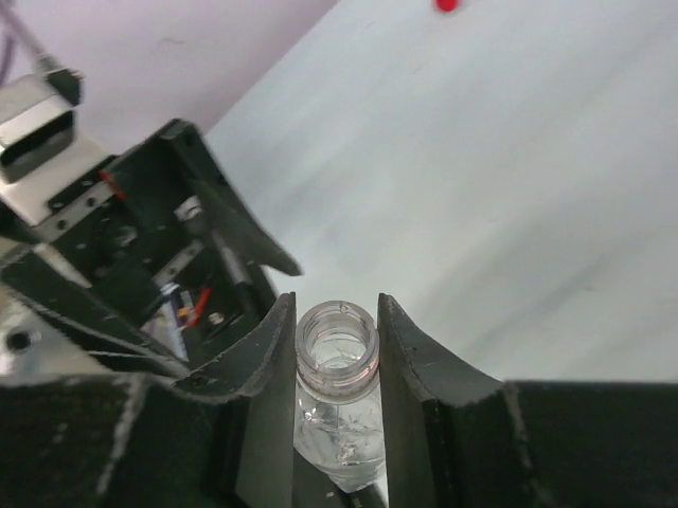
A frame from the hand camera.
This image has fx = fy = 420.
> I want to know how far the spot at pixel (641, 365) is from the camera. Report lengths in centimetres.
~30.0 cm.
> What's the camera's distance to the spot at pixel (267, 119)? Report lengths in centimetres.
~63.8 cm.
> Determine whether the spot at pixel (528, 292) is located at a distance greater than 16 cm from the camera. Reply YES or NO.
YES.
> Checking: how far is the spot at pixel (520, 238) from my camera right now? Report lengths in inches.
~14.9 in.
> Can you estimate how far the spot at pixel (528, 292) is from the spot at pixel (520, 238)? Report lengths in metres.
~0.052 m.
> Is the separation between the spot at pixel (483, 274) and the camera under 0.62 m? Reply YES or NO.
YES.
